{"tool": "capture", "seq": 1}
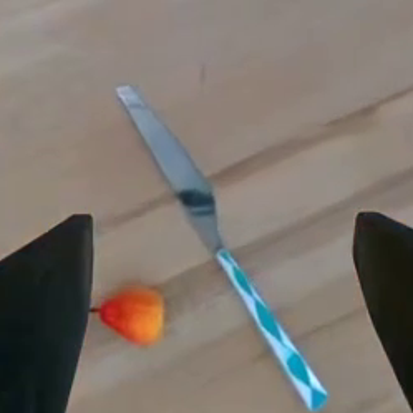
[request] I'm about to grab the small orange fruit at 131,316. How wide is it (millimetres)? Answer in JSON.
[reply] {"answer_mm": 35}
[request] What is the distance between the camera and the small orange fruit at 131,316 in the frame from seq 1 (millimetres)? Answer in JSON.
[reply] {"answer_mm": 287}
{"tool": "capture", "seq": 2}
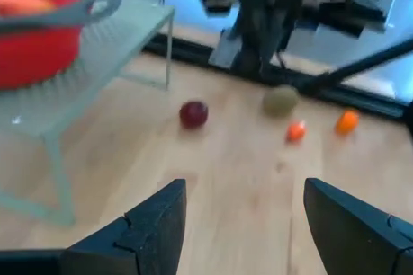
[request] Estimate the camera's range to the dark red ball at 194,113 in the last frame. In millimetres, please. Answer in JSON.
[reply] {"answer_mm": 463}
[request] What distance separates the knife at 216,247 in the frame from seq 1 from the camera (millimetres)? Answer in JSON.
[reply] {"answer_mm": 305}
